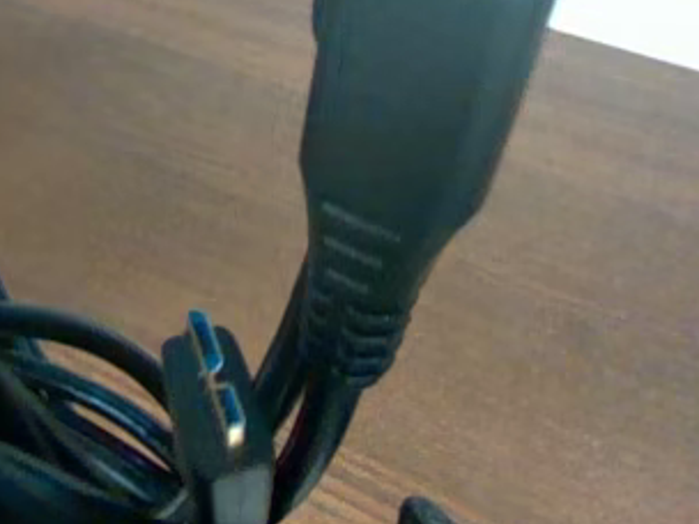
Q1. Give me the depth of the spot at pixel (541, 309). Measure in metres.
A1. About 0.479 metres from the camera.

Q2. Give me the depth of the spot at pixel (649, 458). Measure in metres.
A2. About 0.436 metres from the camera.

Q3. Give me the depth of the spot at pixel (458, 302). Measure in metres.
A3. About 0.475 metres from the camera.

